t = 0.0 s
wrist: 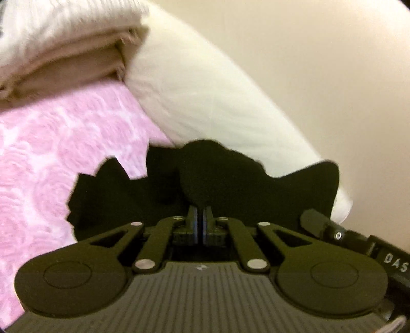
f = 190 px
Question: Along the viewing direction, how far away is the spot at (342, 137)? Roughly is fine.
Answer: Around 0.47 meters

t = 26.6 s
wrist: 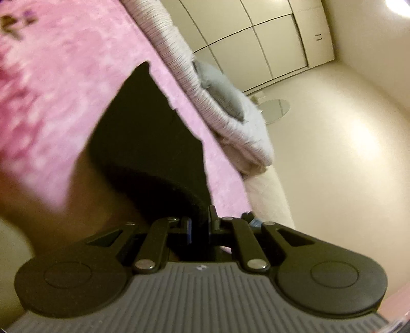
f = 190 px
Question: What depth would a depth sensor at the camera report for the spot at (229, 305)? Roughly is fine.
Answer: Around 0.04 meters

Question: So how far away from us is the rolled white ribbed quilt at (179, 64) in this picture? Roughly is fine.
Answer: Around 0.75 meters

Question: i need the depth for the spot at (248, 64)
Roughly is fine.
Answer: Around 2.10 meters

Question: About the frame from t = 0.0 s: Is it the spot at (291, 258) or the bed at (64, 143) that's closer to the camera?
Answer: The spot at (291, 258)

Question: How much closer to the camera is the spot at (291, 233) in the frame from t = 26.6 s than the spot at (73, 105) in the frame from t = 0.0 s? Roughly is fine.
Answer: 0.35 meters

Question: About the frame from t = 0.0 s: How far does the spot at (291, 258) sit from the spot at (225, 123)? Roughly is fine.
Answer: Around 0.44 meters

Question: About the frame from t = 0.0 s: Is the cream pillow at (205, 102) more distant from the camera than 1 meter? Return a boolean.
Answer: False

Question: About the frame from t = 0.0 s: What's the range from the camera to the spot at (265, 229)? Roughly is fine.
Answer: Around 0.09 meters

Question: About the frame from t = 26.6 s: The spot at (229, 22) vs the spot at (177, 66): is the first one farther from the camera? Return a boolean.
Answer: True

